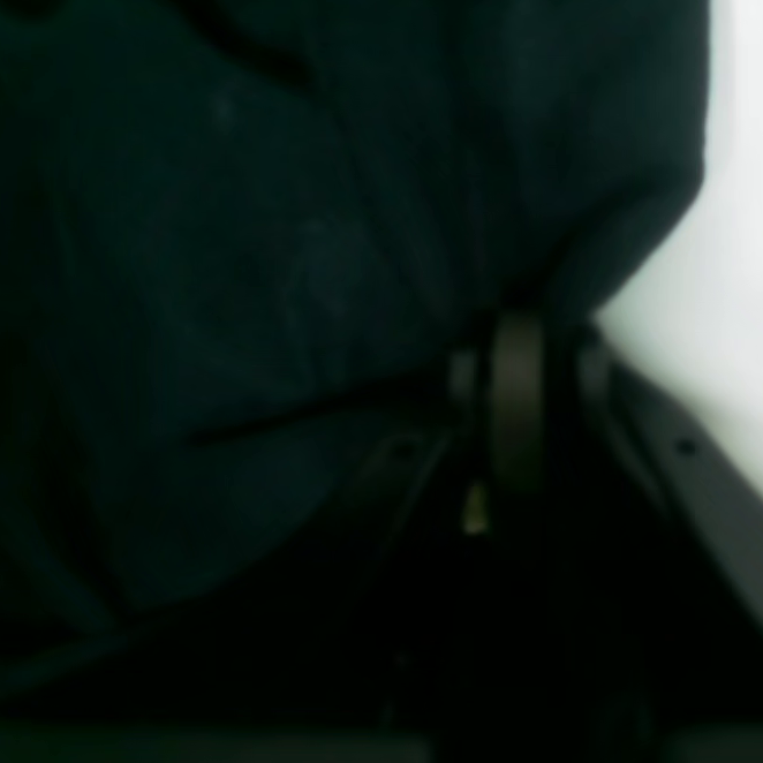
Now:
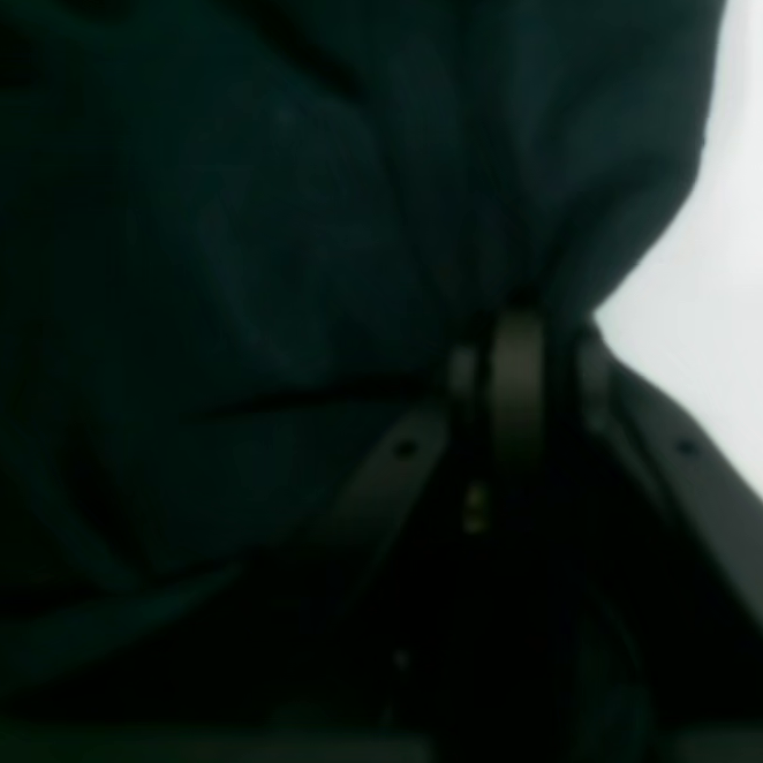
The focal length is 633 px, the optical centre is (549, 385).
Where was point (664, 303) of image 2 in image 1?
[683, 321]
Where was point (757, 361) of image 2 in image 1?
out of view
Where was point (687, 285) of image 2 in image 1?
[709, 299]
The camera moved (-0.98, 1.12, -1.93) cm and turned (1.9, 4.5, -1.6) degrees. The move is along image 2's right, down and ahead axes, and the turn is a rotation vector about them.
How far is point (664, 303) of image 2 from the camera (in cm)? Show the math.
In image 1: (683, 321)
Lens distortion: small
Corrected for the turn = (683, 321) rotated by (-1.9, -4.5, 1.6) degrees = (633, 346)
Parallax in y = 346 - 303 = 43 px
Pixels from centre = 346 - 385 = -39 px
Depth = (focal length * move down - pixels from centre * move ahead) / parallax = (633 * 1.12 - (-39) * (-1.93)) / 43 = (708.96 - 75.27) / 43 = 633.69 / 43 = 14.7 cm
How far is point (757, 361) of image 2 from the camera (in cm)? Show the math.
In image 1: out of view, so can't triangulate
Estimated depth ~ 14.1 cm
